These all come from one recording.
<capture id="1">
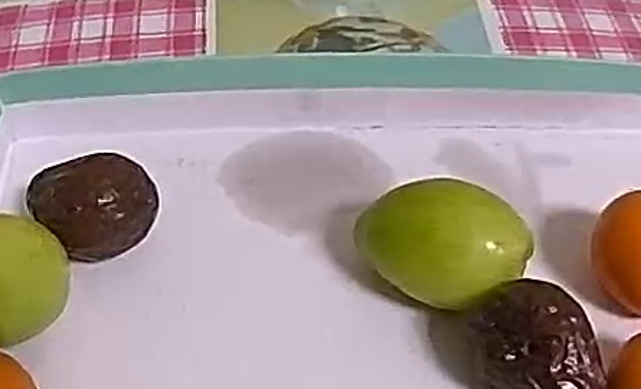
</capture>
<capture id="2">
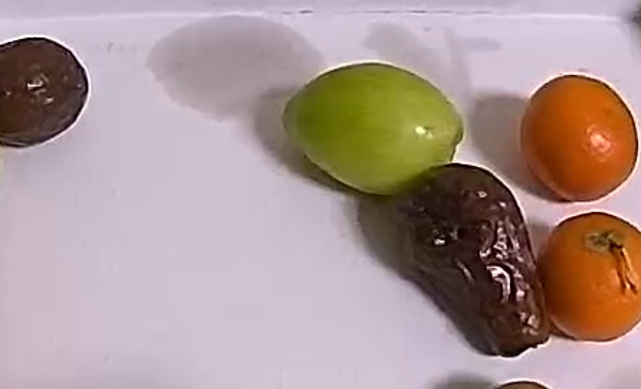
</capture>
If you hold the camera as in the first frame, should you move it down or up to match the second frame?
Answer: down
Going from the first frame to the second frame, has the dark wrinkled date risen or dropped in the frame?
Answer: risen
